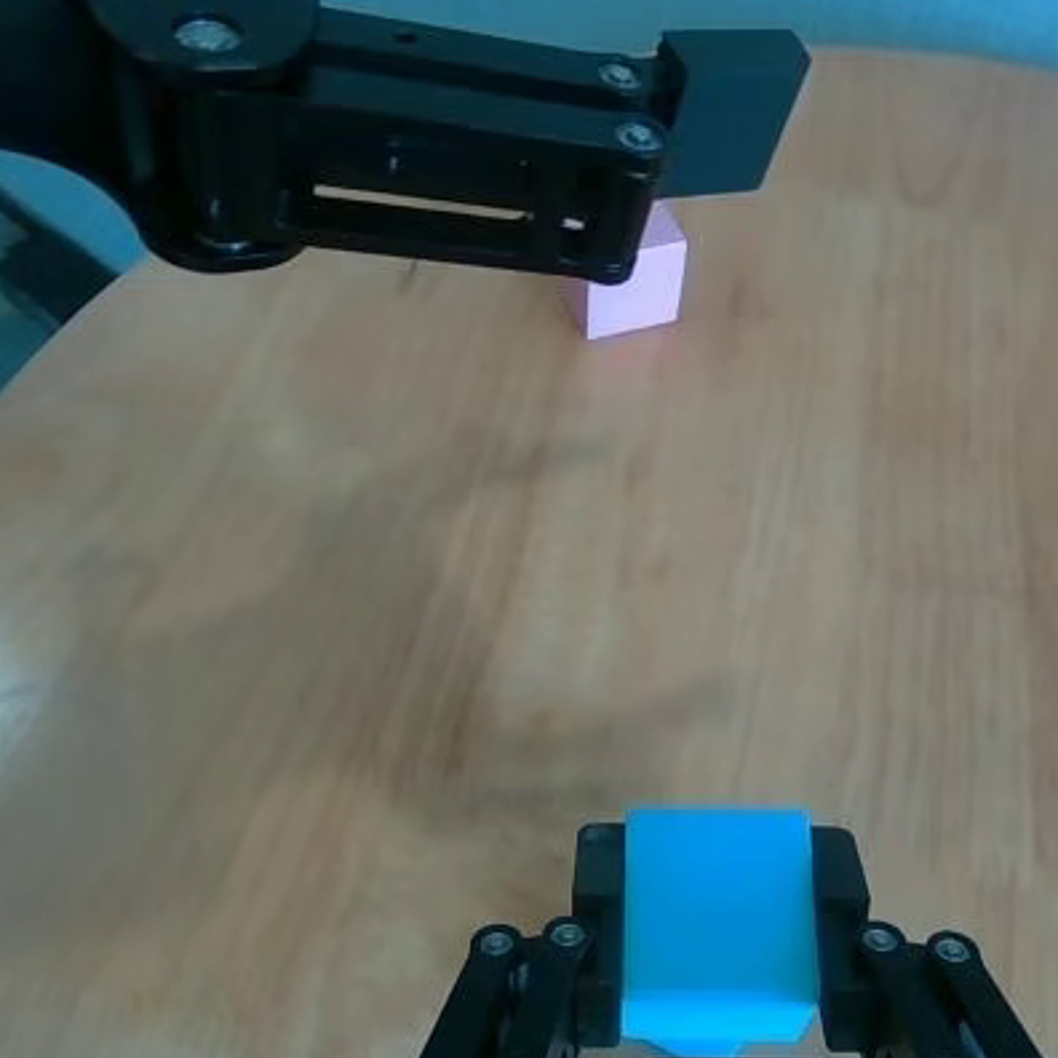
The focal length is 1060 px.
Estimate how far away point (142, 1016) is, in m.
0.204
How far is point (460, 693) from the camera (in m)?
0.250
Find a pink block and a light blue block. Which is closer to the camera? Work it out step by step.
Pink block: pixel (607, 308), depth ~ 31.3 cm
Light blue block: pixel (722, 960), depth ~ 15.2 cm
Depths: 15.2 < 31.3
Answer: light blue block
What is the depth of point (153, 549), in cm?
26.5
